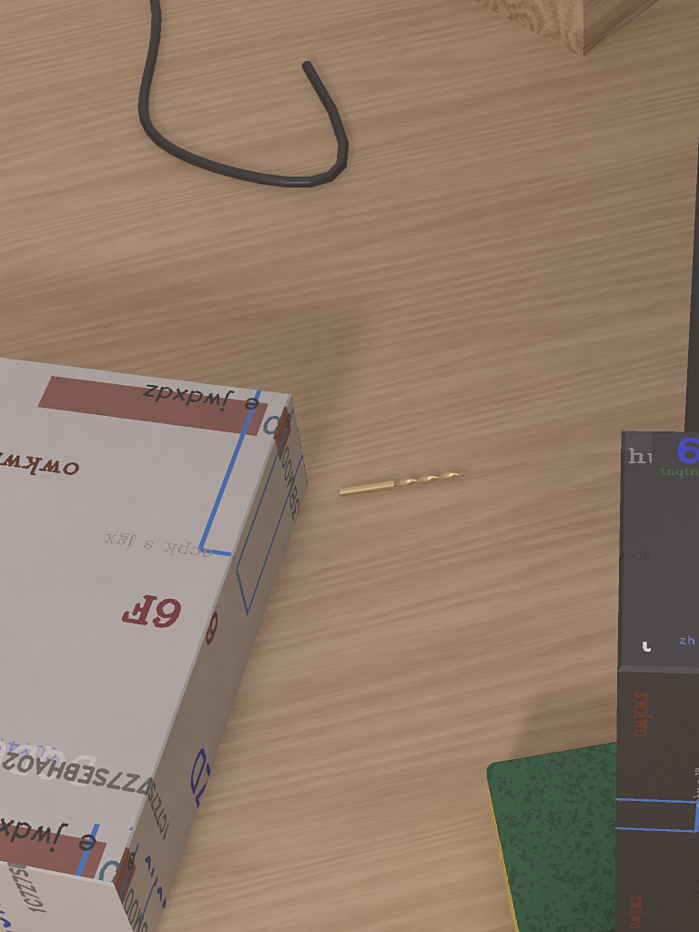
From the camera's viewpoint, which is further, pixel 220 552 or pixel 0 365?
pixel 0 365

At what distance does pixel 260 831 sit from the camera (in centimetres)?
66.2

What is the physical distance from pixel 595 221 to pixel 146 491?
0.836 feet

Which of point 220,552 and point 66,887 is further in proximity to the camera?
point 220,552

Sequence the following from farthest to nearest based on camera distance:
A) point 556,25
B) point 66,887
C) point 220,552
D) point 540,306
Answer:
point 556,25, point 540,306, point 220,552, point 66,887

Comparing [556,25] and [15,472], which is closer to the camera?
[15,472]

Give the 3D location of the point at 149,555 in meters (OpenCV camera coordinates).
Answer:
(-0.069, 0.031, 0.673)

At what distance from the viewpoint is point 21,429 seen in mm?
717

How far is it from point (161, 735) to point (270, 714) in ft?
0.241

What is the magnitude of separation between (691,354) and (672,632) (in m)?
0.299

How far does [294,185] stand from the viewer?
2.835 ft

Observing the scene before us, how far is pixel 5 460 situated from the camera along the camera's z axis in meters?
0.708

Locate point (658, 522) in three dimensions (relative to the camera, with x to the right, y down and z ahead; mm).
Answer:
(57, 11, 359)

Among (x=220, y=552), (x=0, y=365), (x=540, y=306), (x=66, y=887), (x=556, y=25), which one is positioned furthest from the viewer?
(x=556, y=25)

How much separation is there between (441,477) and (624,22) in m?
0.285

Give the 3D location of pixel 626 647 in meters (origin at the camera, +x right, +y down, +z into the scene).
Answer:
(0.049, 0.032, 0.343)

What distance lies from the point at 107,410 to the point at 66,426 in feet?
0.053

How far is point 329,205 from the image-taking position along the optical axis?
0.858 metres

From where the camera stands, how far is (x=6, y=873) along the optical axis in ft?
1.990

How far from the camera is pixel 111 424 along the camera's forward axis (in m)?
0.714

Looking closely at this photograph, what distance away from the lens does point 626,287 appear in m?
0.808

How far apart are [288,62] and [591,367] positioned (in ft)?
0.800

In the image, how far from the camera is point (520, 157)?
865 mm
